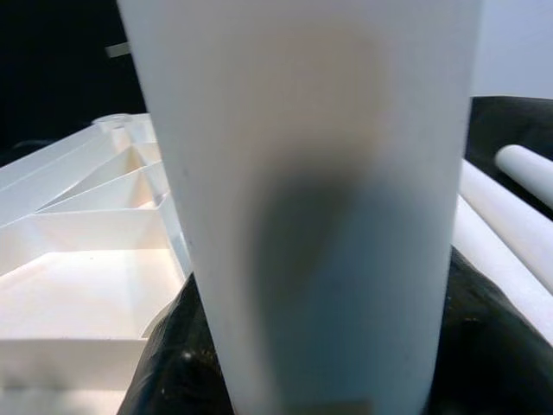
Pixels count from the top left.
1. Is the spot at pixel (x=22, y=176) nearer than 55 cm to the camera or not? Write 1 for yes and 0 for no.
1
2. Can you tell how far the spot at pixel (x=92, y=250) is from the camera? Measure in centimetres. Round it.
28 cm from the camera.
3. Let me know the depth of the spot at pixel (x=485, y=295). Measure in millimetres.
61 mm or so.
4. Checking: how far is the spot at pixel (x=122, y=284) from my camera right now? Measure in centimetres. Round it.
Estimated at 25 cm.
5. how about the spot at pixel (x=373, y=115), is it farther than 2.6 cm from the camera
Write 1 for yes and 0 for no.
1
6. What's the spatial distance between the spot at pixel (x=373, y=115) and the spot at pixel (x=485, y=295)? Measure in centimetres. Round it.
About 4 cm.
